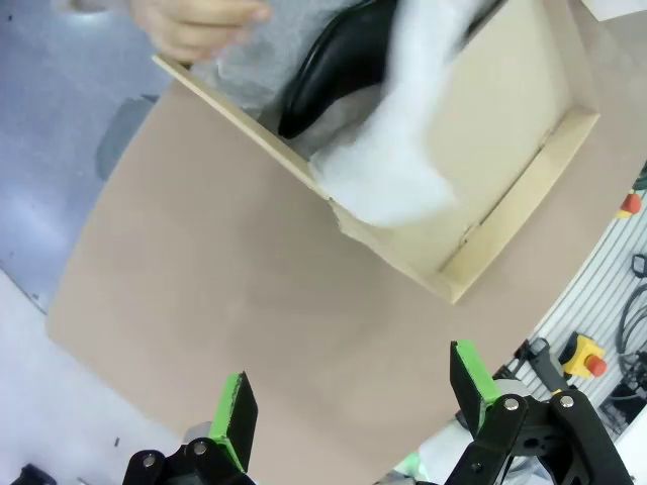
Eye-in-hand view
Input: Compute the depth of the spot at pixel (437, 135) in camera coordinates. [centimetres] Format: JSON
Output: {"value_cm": 39.2}
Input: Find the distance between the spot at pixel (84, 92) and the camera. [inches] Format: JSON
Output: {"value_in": 47.1}
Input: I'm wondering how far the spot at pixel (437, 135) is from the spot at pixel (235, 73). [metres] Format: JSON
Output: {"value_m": 0.230}
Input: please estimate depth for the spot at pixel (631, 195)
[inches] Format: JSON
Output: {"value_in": 17.7}
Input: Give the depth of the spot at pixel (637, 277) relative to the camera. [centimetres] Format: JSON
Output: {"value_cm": 61.3}
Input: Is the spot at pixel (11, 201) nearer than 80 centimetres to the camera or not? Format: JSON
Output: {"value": false}
